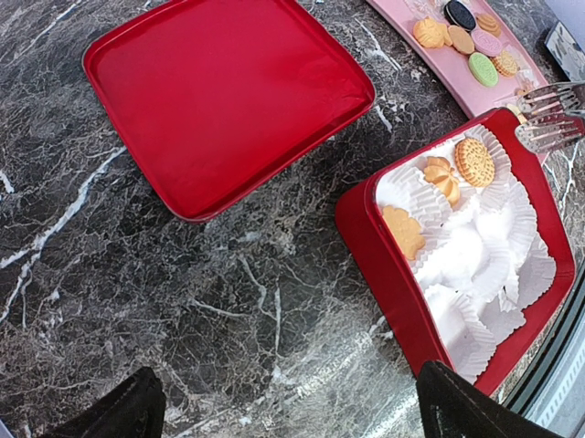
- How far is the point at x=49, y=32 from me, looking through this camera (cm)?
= 20.1
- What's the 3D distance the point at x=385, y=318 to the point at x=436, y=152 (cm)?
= 14.4
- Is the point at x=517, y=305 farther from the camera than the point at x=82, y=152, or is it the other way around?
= point at x=517, y=305
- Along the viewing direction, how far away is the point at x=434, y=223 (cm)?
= 22.4
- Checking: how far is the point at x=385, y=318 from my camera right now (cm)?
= 22.3
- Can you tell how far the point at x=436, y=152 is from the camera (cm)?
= 24.3
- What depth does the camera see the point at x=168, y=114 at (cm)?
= 21.1
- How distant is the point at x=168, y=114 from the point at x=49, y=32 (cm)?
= 17.0
